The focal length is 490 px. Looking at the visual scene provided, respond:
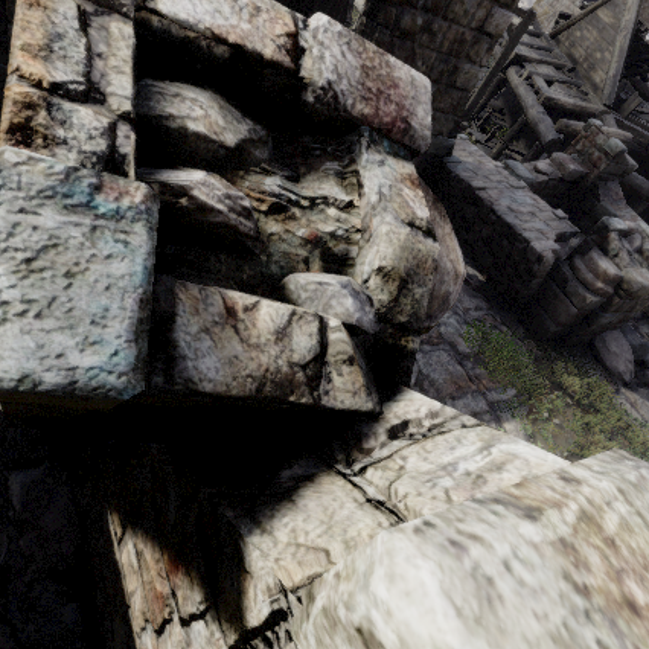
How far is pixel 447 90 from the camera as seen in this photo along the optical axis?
10.4m

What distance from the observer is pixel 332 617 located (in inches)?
31.6

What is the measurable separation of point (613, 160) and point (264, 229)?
15.4 m

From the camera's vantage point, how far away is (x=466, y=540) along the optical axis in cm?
75

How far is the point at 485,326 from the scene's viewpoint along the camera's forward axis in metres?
8.97

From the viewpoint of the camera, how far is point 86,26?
1.26m

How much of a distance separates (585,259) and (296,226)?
907 cm

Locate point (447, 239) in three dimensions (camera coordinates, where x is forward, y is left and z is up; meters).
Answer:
(1.99, -0.47, 0.31)

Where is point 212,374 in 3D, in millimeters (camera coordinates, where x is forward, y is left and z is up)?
(1140, 269, -122)

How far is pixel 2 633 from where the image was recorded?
3.35 m

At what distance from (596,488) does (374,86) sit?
147cm

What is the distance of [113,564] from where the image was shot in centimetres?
272

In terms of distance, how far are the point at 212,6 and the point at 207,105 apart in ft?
0.94

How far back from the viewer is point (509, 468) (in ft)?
4.12

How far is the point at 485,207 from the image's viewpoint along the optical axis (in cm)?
1043

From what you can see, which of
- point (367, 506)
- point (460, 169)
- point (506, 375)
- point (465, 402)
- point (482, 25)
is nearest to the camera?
point (367, 506)

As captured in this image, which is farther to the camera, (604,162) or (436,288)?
(604,162)

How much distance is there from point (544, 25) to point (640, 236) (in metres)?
40.2

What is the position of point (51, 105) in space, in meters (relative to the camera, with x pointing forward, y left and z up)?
(1.08, 0.60, 0.47)

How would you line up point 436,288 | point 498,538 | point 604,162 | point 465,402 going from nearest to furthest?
point 498,538 → point 436,288 → point 465,402 → point 604,162

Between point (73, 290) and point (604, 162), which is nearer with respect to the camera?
point (73, 290)

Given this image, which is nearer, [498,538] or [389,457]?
[498,538]

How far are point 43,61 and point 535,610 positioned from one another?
1456mm
